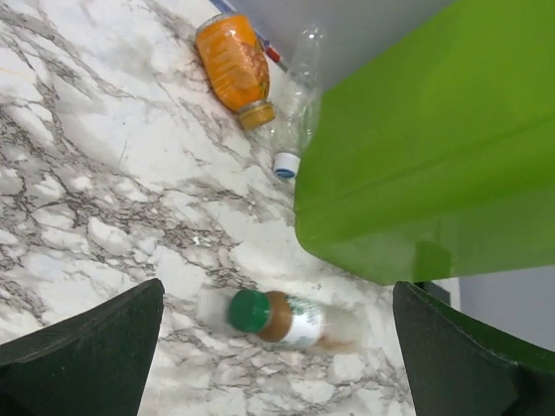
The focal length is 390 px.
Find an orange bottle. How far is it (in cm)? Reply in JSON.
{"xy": [228, 47], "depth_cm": 40.3}
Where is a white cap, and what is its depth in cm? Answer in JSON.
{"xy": [286, 162], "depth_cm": 47.3}
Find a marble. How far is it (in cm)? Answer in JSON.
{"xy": [118, 179], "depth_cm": 33.7}
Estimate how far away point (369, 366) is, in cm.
54.3
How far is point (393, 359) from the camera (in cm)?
59.2
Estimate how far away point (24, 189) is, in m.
0.282
